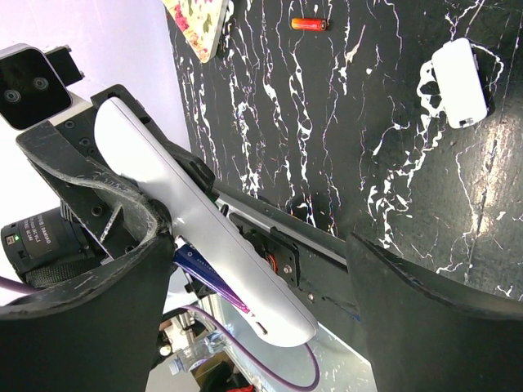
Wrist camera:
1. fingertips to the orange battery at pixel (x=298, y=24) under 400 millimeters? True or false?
True.
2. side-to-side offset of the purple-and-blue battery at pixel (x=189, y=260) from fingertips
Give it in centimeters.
left 3.2
